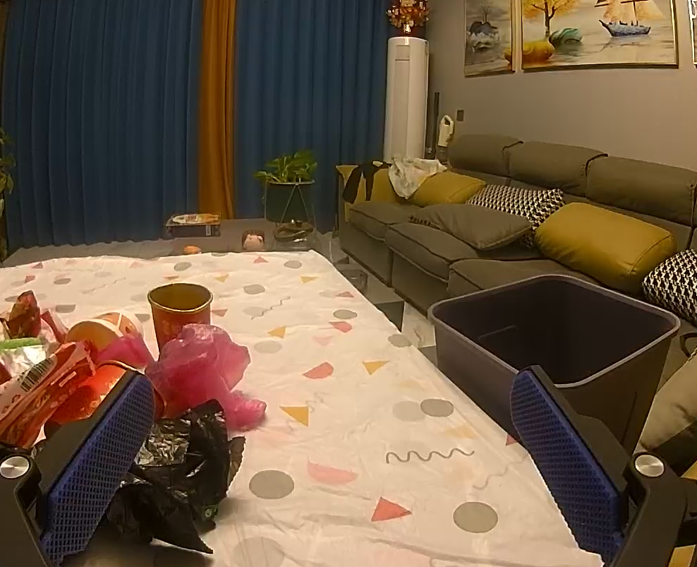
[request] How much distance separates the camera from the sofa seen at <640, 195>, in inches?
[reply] 63.3 inches or so.
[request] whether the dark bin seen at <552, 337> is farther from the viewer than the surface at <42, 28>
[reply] Nope.
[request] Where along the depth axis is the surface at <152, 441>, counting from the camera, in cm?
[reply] That's 22.1 centimetres.
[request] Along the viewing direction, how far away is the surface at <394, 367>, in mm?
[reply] Close to 461 millimetres.
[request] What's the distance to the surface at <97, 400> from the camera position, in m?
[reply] About 0.274 metres from the camera.
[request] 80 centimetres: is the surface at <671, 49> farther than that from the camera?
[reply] Yep.
